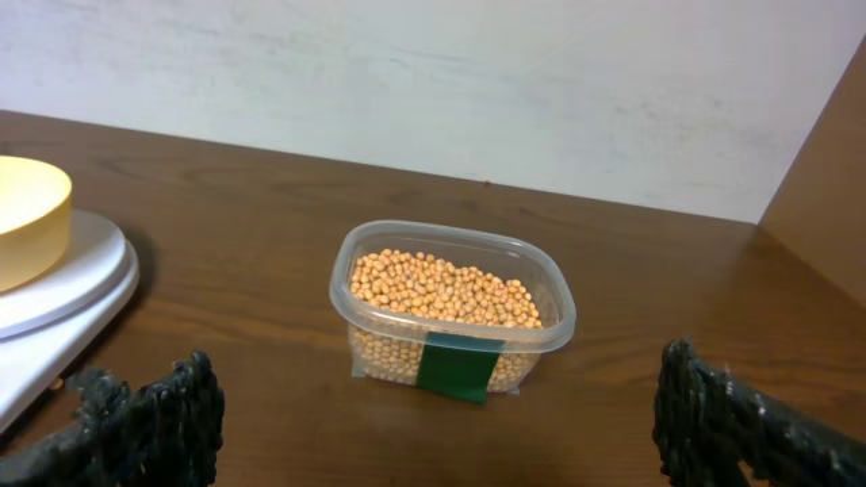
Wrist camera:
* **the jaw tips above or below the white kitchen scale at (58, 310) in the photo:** Below.
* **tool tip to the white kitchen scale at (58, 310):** 28 cm.
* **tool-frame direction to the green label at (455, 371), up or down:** Down.
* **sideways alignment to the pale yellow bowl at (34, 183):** Left by 27 cm.
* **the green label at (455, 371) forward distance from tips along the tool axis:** 15 cm.
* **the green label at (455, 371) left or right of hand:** Right.
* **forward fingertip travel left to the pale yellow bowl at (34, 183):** 21 cm.
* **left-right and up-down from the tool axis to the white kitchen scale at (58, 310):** Left by 23 cm, then down by 8 cm.
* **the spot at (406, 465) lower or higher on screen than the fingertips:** Lower.
